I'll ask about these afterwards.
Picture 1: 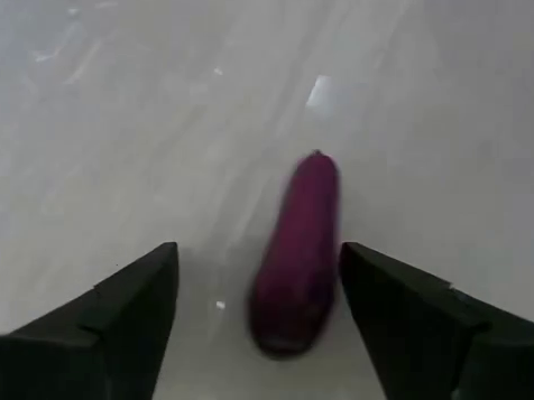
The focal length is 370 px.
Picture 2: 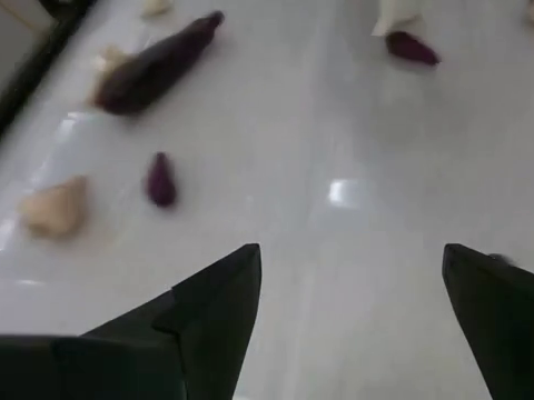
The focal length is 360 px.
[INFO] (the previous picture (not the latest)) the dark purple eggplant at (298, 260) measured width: 2 cm.
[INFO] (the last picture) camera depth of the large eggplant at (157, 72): 36 cm.
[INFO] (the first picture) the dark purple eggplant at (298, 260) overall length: 6 cm.
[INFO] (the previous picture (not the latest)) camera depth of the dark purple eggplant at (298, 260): 10 cm.
